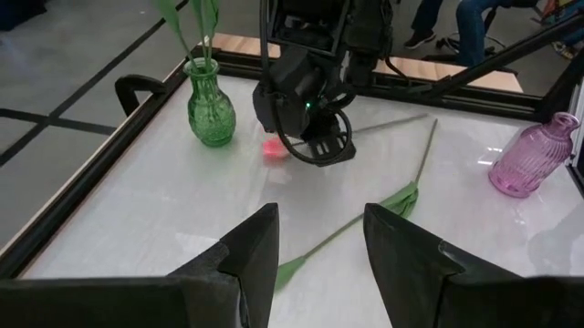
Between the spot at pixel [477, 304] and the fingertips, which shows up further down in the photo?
the spot at pixel [477, 304]
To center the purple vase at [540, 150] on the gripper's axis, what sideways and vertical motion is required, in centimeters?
right by 32 cm, down by 6 cm
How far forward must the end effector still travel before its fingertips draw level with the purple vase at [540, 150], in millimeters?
282 mm
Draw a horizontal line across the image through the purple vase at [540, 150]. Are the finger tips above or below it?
below
